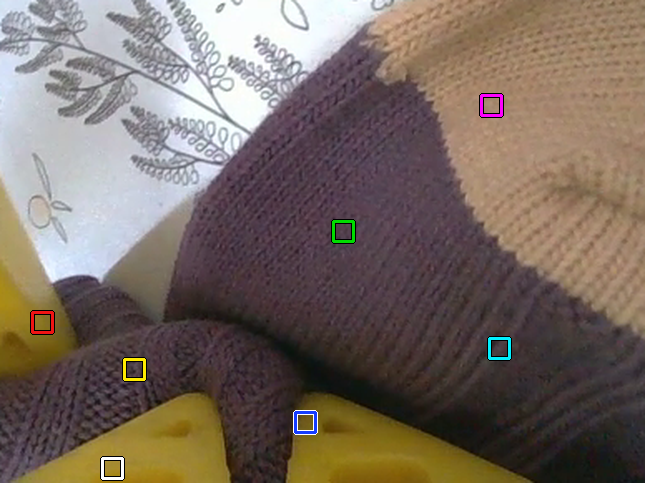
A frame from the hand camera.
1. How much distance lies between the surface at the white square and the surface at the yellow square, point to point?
0.8 inches
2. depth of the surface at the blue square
3.3 inches
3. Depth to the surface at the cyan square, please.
3.0 inches
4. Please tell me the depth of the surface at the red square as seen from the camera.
3.8 inches
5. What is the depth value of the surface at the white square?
2.8 inches
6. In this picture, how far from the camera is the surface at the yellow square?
3.5 inches
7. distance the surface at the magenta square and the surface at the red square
2.8 inches
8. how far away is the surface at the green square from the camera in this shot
3.3 inches
